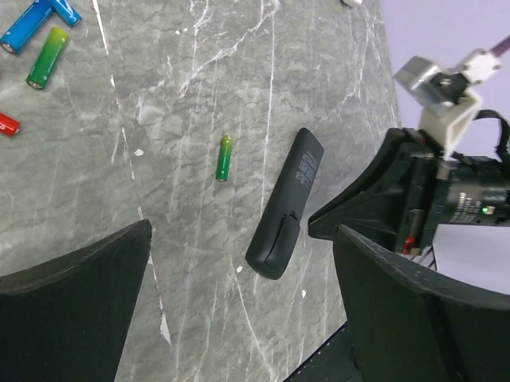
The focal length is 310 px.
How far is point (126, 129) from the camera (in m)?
0.24
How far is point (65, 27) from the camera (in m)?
0.21
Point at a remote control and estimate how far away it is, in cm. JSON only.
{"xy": [285, 211], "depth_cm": 33.2}
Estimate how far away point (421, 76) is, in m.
0.22
